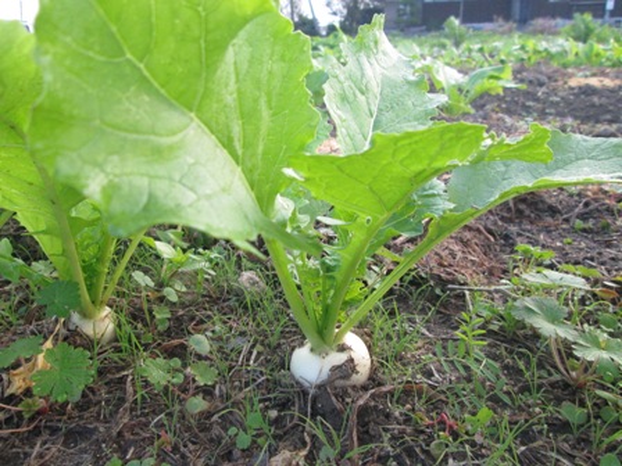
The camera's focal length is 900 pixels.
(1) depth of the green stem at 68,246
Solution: About 77.4 centimeters
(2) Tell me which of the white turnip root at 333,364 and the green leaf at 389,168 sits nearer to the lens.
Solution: The green leaf
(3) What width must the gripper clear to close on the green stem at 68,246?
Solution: About 1.1 centimeters
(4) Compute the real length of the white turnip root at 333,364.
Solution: About 6.9 centimeters
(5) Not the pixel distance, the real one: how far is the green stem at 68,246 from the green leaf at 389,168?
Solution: About 30.2 centimeters
